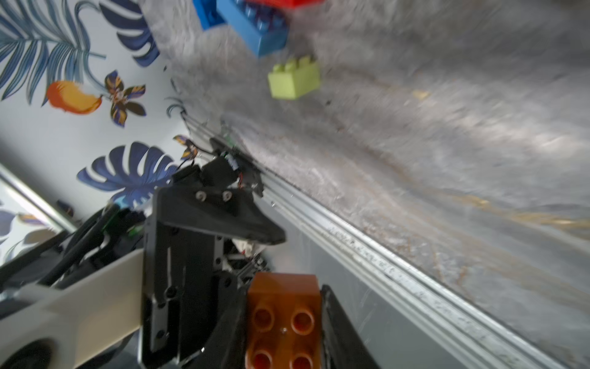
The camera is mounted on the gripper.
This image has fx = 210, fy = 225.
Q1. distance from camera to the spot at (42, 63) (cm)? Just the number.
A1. 42

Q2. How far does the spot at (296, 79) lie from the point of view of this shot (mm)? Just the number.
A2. 170

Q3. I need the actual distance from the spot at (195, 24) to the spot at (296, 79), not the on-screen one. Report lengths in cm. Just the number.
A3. 22

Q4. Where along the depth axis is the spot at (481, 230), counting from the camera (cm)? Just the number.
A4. 14

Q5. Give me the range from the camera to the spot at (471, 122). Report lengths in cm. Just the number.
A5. 11

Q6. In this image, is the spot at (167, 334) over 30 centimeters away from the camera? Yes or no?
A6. No.

